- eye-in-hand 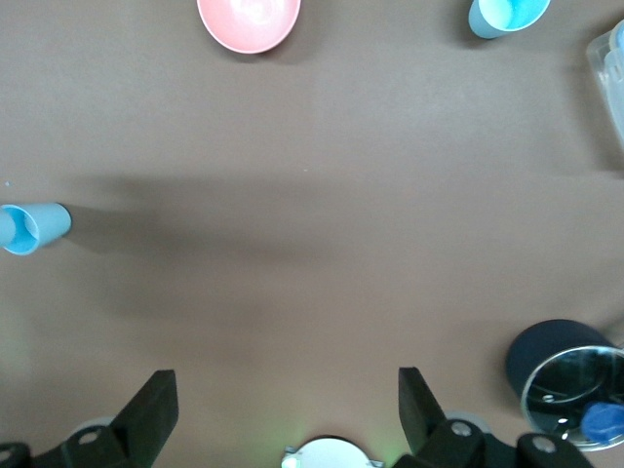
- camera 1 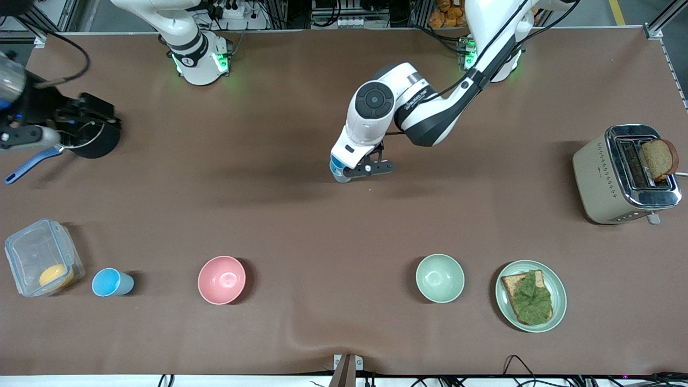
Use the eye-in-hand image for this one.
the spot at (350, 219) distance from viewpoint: 58.1 centimeters.
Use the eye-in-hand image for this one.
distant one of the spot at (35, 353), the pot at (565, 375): The spot at (35, 353).
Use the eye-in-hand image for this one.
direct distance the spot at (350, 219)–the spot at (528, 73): 31.0 centimeters.
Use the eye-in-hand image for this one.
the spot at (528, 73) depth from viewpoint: 49.6 centimeters.
